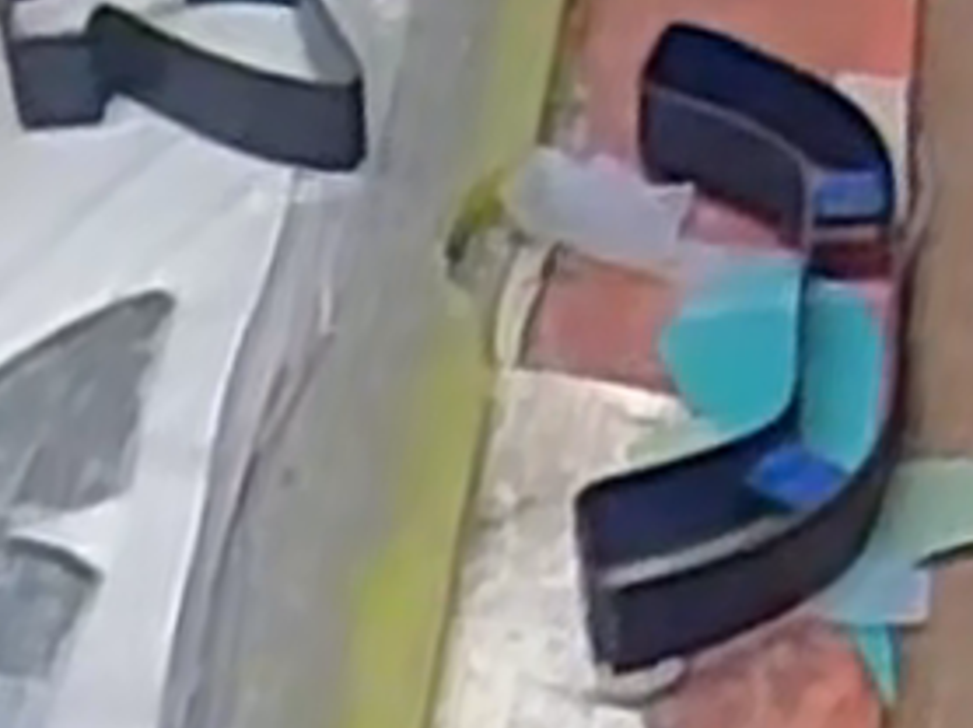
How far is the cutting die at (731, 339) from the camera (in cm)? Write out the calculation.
Edge pixels: (719, 30), (618, 676)
Real size ≈ 18.8 cm
Size in the image = √((719 − 618)² + (676 − 30)²) = 654 px
Focal length ≈ 2800 px
Depth = focal length × real size / size in the image = 2800 × 18.8 / 654 = 80.5 cm
